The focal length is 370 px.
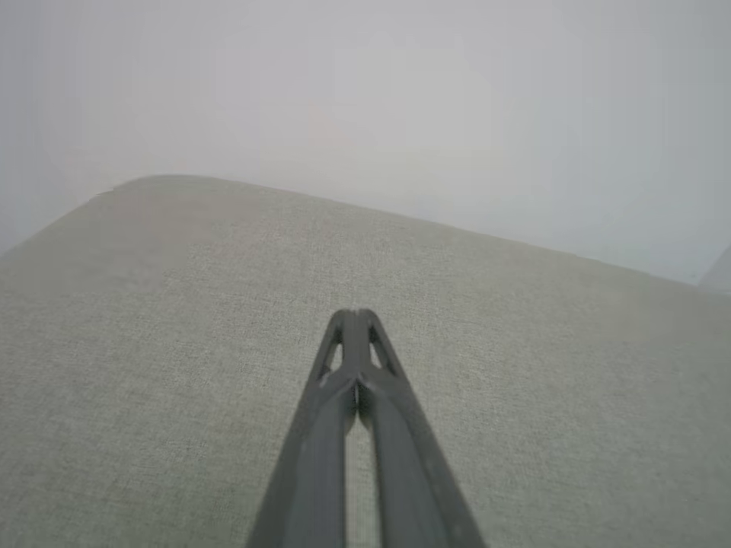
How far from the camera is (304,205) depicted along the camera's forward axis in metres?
0.457

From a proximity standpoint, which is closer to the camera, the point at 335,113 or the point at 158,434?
the point at 158,434

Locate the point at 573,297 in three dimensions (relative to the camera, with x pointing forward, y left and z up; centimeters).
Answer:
(37.9, -20.9, -2.3)

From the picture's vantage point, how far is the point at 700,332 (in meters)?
0.375

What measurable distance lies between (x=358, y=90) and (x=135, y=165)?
416 millimetres

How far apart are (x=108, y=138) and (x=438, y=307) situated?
63.7cm

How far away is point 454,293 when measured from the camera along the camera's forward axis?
341mm

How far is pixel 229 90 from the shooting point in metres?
0.584

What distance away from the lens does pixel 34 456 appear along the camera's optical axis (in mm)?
170

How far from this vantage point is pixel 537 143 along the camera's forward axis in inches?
24.45

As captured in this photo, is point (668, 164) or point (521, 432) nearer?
point (521, 432)

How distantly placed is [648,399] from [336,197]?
53.4cm

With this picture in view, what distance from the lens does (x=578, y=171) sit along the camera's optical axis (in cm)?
64.3

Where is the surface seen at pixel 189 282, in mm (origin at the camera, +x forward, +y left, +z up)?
(289, 139, -7)

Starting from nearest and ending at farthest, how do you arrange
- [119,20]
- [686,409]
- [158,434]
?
1. [158,434]
2. [686,409]
3. [119,20]

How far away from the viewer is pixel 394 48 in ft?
1.804

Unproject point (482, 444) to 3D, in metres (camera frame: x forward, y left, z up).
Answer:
(0.225, -0.069, -0.102)

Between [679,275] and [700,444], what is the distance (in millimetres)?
643

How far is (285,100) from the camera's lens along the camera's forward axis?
0.593 metres

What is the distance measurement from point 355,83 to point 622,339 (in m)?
0.501

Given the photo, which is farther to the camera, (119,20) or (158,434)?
(119,20)

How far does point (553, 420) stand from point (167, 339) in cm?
25.9

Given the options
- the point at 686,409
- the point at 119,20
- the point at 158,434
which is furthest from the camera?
the point at 119,20
